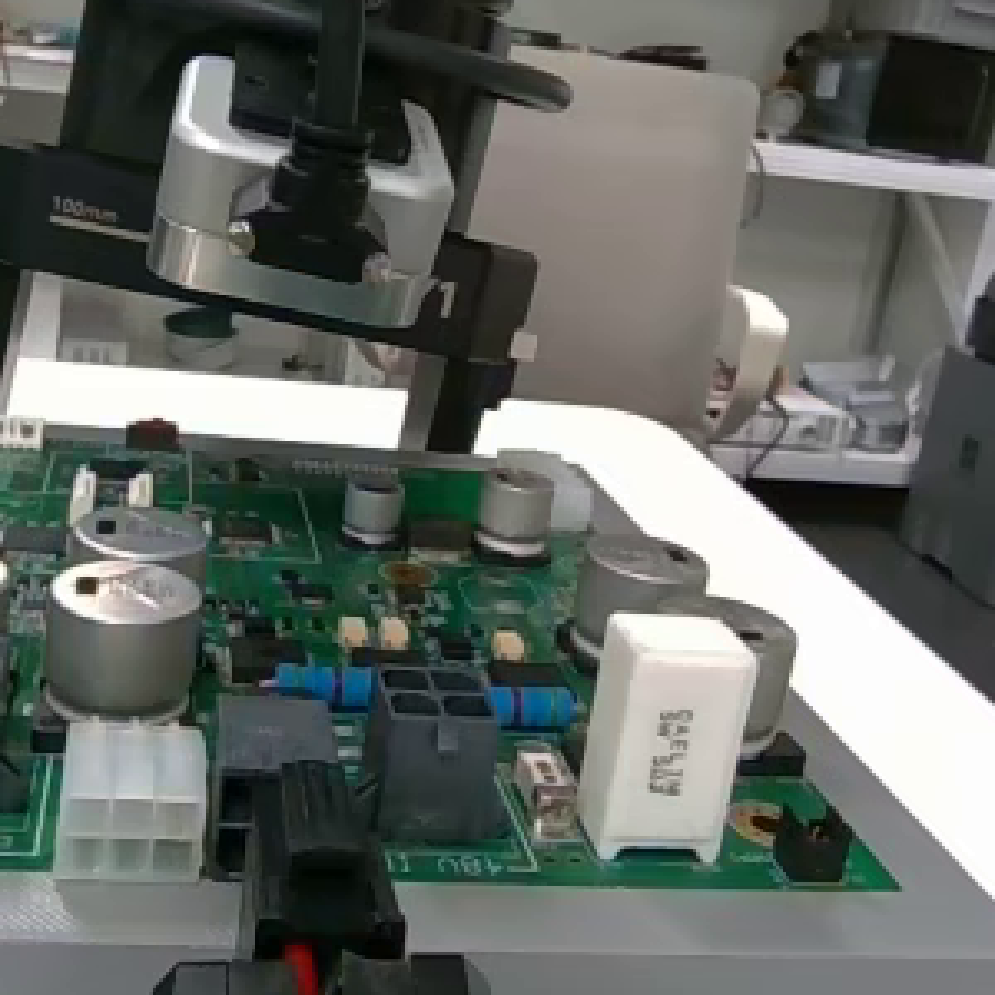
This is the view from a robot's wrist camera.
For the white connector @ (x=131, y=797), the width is 14 mm.
